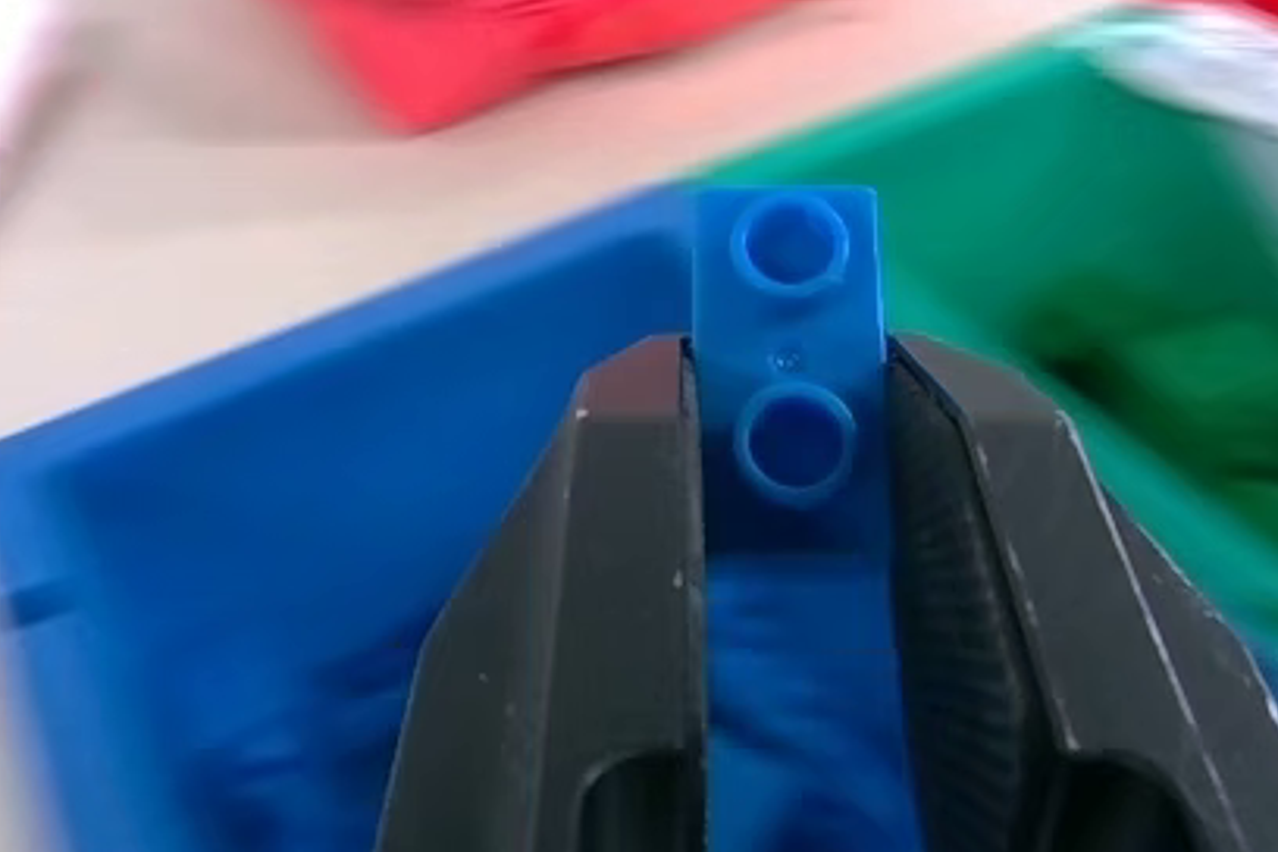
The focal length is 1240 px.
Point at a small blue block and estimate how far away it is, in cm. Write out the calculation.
Position in the image: (787, 274)
Edges: (786, 188), (792, 548)
Apparent size = √((792 - 786)² + (548 - 188)²) = 360 px
Actual size ≈ 2.6 cm
Depth = focal length × actual size / apparent size = 1240 × 2.6 / 360 = 9.0 cm
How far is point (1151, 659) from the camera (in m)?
0.061
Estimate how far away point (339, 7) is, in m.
0.426
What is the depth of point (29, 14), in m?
0.496
